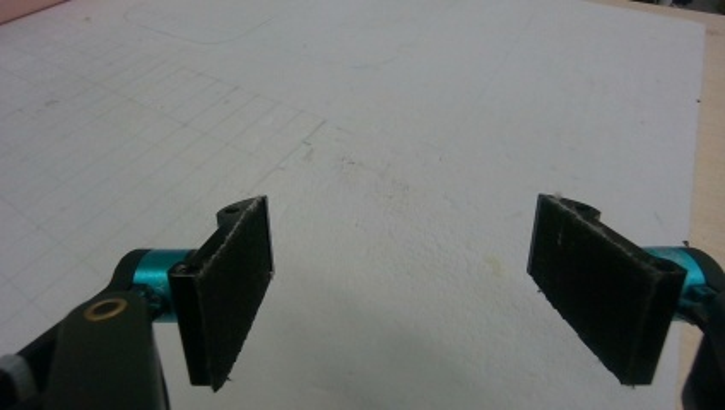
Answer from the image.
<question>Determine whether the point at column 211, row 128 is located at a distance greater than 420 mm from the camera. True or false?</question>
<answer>False</answer>
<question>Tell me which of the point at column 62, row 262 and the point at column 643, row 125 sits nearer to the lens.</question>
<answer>The point at column 62, row 262</answer>
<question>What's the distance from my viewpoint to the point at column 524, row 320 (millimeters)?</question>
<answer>148 mm</answer>
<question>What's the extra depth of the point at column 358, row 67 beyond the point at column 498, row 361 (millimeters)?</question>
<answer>137 mm</answer>
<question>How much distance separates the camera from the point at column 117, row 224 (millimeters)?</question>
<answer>187 mm</answer>
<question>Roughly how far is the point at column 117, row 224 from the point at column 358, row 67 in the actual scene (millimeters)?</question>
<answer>187 mm</answer>
